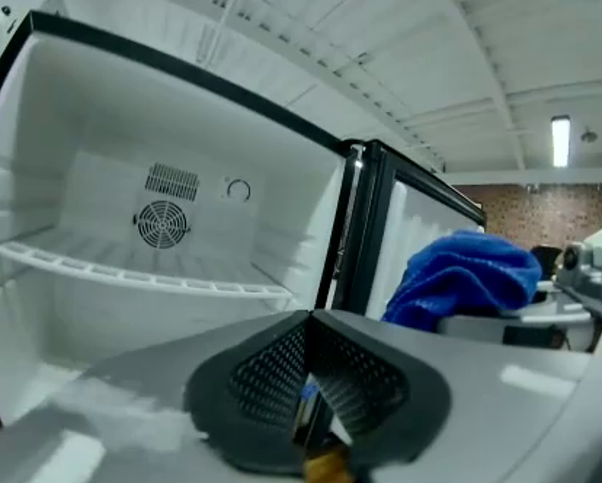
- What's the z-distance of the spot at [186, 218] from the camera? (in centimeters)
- I'd say 36.9 centimeters.
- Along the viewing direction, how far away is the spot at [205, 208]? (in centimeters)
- Roughly 38.6 centimeters from the viewpoint.
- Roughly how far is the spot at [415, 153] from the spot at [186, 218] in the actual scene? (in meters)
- About 3.853 meters apart.
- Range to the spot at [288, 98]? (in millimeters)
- It's about 2800 millimeters away.
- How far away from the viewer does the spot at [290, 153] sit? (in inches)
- About 11.0 inches from the camera.
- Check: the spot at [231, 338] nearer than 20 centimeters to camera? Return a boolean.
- true
